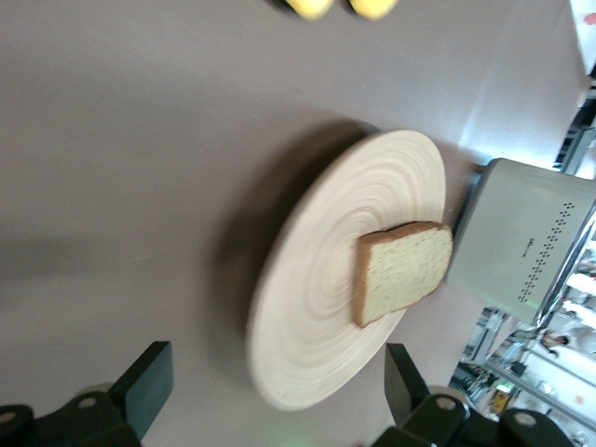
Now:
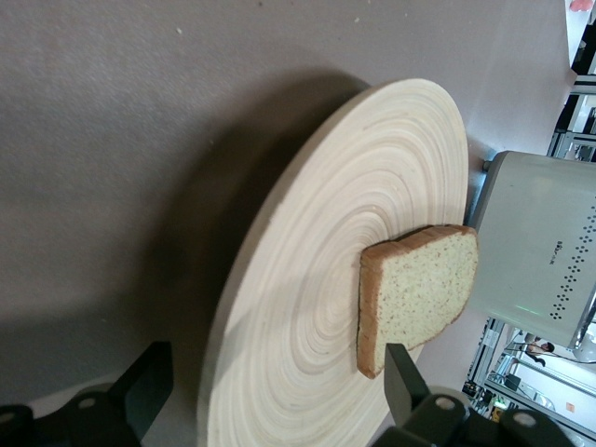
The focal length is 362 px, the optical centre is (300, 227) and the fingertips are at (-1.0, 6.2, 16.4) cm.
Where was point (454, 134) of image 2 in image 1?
[432, 158]
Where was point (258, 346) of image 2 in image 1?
[285, 294]
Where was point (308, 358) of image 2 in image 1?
[315, 308]
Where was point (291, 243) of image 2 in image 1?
[308, 233]
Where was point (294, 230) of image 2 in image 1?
[310, 226]
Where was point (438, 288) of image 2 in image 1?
[415, 268]
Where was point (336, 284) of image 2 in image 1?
[337, 260]
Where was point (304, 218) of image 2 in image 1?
[317, 218]
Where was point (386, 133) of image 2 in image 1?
[377, 162]
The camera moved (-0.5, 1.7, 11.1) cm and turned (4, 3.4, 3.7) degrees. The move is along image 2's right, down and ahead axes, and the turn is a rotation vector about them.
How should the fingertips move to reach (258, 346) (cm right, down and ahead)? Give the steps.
Same point in image 1: (285, 294)
Lens distortion: small
Without the rotation = (285, 294) rotated by (-4, -3.4, -3.7) degrees = (268, 322)
Disparity in y = 322 − 346 = -24 px
Pixels from centre = 322 − 227 = 95 px
Depth = (focal length × move down − pixels from centre × move ahead) ÷ disparity = (362 × 1.7 − 95 × 11.1) ÷ (-24) = (615.4 − 1054.5) ÷ (-24) = -439.1 ÷ (-24) = 18.3 cm
Right of the camera = (x − centre x) × depth ÷ focal length = (258 − 300) × 18.3 ÷ 362 = -2.1 cm
Down from the camera = (y − centre y) × depth ÷ focal length = (346 − 227) × 18.3 ÷ 362 = 6.0 cm
Offset = (right, down, depth) − fingertips = (-2.1, 6.0, 18.3) − (-1.0, 6.2, 16.4) = (-1.1, -0.2, 1.9) cm
If I closed now, would that point be between the fingertips? no
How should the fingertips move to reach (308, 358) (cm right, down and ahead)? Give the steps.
Same point in image 1: (315, 308)
Lens distortion: small
Without the rotation = (315, 308) rotated by (-4, -3.4, -3.7) degrees = (300, 334)
Disparity in y = 334 − 358 = -24 px
Pixels from centre = 334 − 227 = 107 px
Depth = (focal length × move down − pixels from centre × move ahead) ÷ disparity = (362 × 1.7 − 107 × 11.1) ÷ (-24) = (615.4 − 1187.7) ÷ (-24) = -572.3 ÷ (-24) = 23.8 cm
Right of the camera = (x − centre x) × depth ÷ focal length = (308 − 300) × 23.8 ÷ 362 = 0.5 cm
Down from the camera = (y − centre y) × depth ÷ focal length = (358 − 227) × 23.8 ÷ 362 = 8.6 cm
Offset = (right, down, depth) − fingertips = (0.5, 8.6, 23.8) − (-1.0, 6.2, 16.4) = (1.5, 2.4, 7.4) cm
If I closed now, would that point be between the fingertips? no
